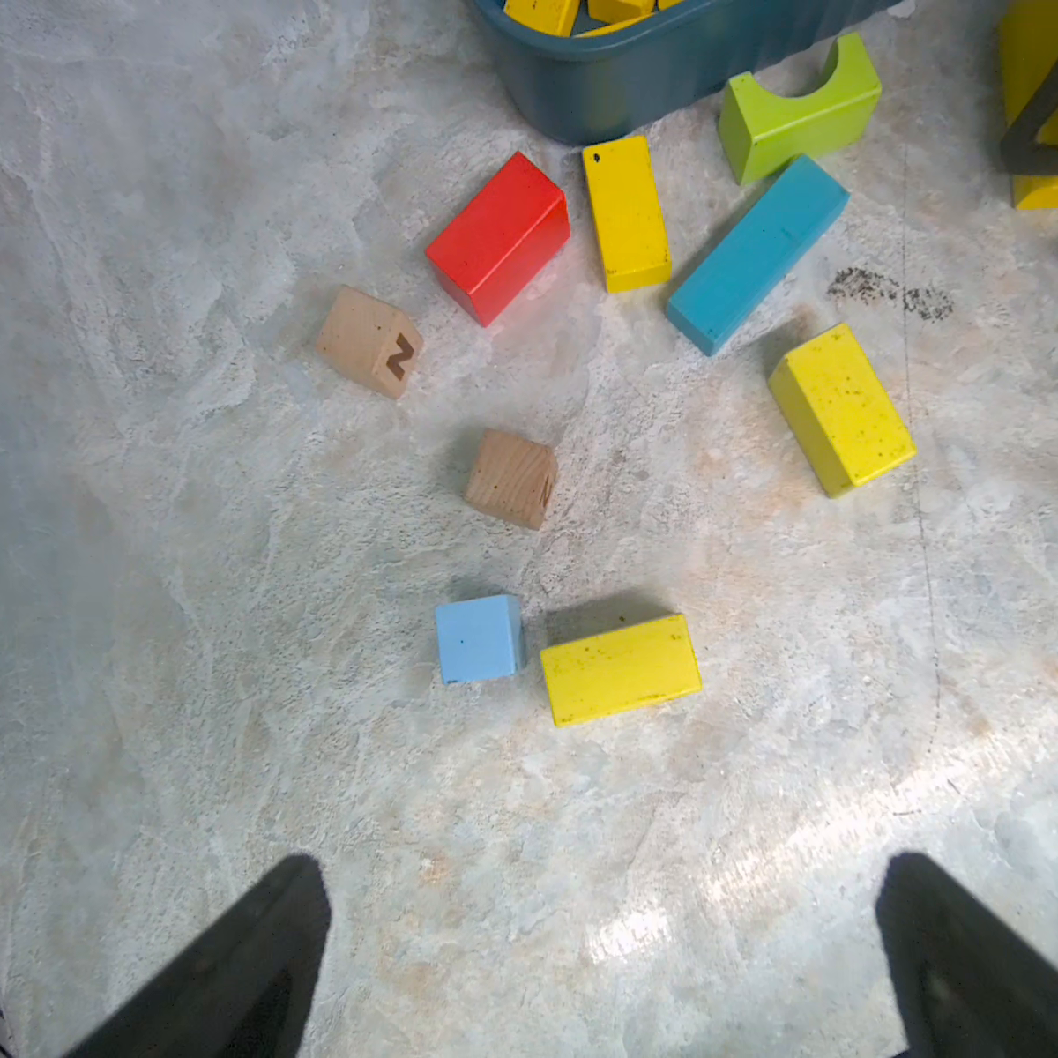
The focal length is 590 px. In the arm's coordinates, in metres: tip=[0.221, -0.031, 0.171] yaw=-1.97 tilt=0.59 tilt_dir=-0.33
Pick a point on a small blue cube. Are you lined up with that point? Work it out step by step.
Small blue cube: at (480, 640)
Going straight down, the gripper lands at: (621, 721)
Offset right in the picture ≈ -0.055 m
Offset up in the picture ≈ 0.029 m
Picture right, in the arm's axes = (cos(yaw), sin(yaw)) = (cos(-1.97), sin(-1.97)) = (-0.389, -0.921)
Picture up, in the arm's axes = (-sin(yaw), cos(yaw)) = (0.921, -0.389)
Move = offset right × picture right + offset up × picture up = -0.055 × (-0.389, -0.921) + 0.029 × (0.921, -0.389) = (0.048, 0.039) m
Target = tip + move = (0.221, -0.031) + (0.048, 0.039) = (0.269, 0.008) m
Length of the move = √(0.048² + 0.039²) = 0.062 m
Lined up (within 0.02 m)? 0.062 ≥ 0.02, so no
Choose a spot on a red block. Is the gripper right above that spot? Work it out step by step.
Red block: at (500, 238)
Going straight down, the gripper lands at: (621, 721)
Offset right in the picture ≈ -0.048 m
Offset up in the picture ≈ 0.184 m
Picture right, in the arm's axes = (cos(yaw), sin(yaw)) = (cos(-1.97), sin(-1.97)) = (-0.389, -0.921)
Picture up, in the arm's axes = (-sin(yaw), cos(yaw)) = (0.921, -0.389)
Move = offset right × picture right + offset up × picture up = -0.048 × (-0.389, -0.921) + 0.184 × (0.921, -0.389) = (0.188, -0.027) m
Target = tip + move = (0.221, -0.031) + (0.188, -0.027) = (0.409, -0.058) m
Length of the move = √(0.188² + (-0.027)²) = 0.190 m
Lined up (within 0.02 m)? 0.190 ≥ 0.02, so no
